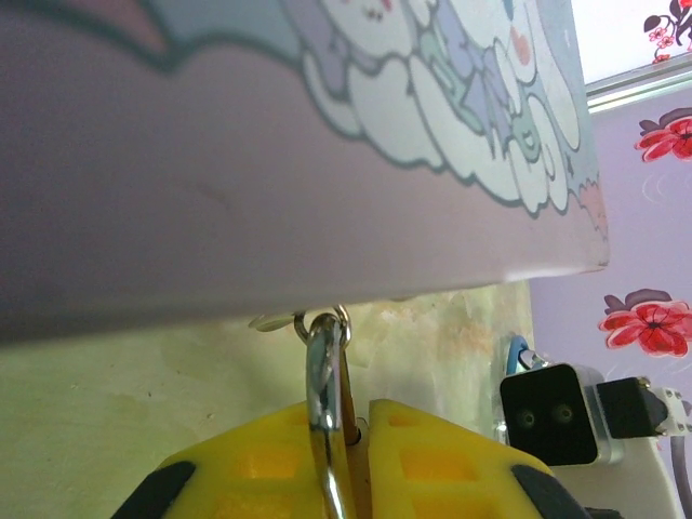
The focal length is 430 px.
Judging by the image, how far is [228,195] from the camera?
38 mm

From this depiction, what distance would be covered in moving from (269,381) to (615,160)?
2.239 feet

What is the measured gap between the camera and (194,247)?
36 millimetres

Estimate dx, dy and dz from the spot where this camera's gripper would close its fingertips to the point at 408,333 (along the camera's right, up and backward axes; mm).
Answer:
(31, -9, -126)

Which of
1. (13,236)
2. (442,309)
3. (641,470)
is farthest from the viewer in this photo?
(442,309)

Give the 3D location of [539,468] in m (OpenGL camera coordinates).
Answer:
(0.029, -0.032, -0.064)

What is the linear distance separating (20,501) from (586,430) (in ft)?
0.62

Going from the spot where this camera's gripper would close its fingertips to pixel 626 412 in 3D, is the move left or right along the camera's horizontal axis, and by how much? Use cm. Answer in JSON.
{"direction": "right", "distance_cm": 11.5}

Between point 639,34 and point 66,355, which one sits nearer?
point 66,355

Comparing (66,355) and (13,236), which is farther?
(66,355)

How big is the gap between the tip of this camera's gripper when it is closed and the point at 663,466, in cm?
15.4

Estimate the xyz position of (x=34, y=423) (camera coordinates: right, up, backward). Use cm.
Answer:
(-5.8, -3.0, -7.8)

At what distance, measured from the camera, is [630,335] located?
0.54 metres

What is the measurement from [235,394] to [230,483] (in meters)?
0.06

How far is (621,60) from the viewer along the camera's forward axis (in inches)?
24.32

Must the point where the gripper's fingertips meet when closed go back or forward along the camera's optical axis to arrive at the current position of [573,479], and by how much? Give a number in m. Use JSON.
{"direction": "forward", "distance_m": 0.085}

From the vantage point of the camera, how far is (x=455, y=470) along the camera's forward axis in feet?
0.21

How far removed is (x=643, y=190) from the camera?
1.951 ft

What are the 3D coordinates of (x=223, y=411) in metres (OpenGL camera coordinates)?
(-0.033, -0.041, -0.115)

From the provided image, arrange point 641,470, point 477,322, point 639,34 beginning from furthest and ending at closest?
point 639,34
point 477,322
point 641,470

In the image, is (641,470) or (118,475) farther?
(641,470)

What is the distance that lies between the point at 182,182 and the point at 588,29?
71.6 centimetres

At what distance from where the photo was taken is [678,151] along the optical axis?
1.932ft

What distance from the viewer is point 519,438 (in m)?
0.20

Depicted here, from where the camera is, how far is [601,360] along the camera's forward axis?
0.55m

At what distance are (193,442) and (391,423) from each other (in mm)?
57
